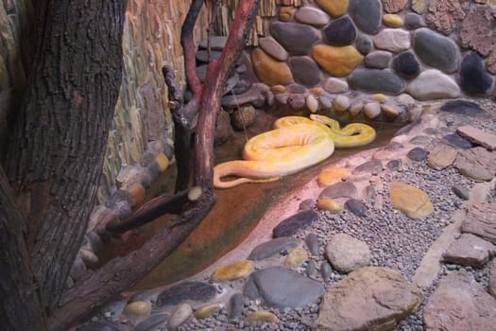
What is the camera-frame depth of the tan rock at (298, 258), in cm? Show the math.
Edge pixels: (287, 264), (305, 249)
Actual span across the view ≈ 8.5 cm
Apparent span = √((305 - 287)² + (264 - 249)²) = 23 px
Focal length ≈ 550 px
Distance = focal length · actual span / apparent span = 550 · 8.5 / 23 = 203.3 cm
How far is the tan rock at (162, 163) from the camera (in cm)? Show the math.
Edge pixels: (159, 153), (165, 170)
Actual span across the view ≈ 9.2 cm
Apparent span = √((165 - 159)² + (170 - 153)²) = 18 px
Distance = focal length · actual span / apparent span = 550 · 9.2 / 18 = 281.1 cm
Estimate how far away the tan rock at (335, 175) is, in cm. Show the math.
Edge pixels: (317, 182), (347, 169)
Actual span across the view ≈ 15.8 cm
Apparent span = √((347 - 317)² + (182 - 169)²) = 33 px
Distance = focal length · actual span / apparent span = 550 · 15.8 / 33 = 263.3 cm
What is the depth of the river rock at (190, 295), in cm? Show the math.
Edge pixels: (157, 297), (217, 290)
Actual span across the view ≈ 20.0 cm
Apparent span = √((217 - 157)² + (297 - 290)²) = 60 px
Distance = focal length · actual span / apparent span = 550 · 20.0 / 60 = 183.3 cm
